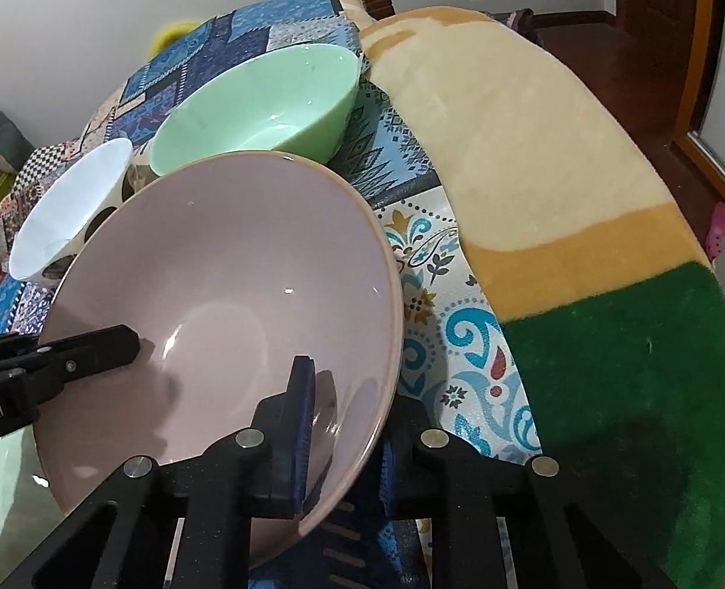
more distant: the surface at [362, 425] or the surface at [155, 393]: The surface at [155, 393]
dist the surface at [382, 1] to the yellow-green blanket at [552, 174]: 0.828 m
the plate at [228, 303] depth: 0.164 m
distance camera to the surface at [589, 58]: 1.153 m
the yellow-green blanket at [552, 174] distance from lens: 0.149 m
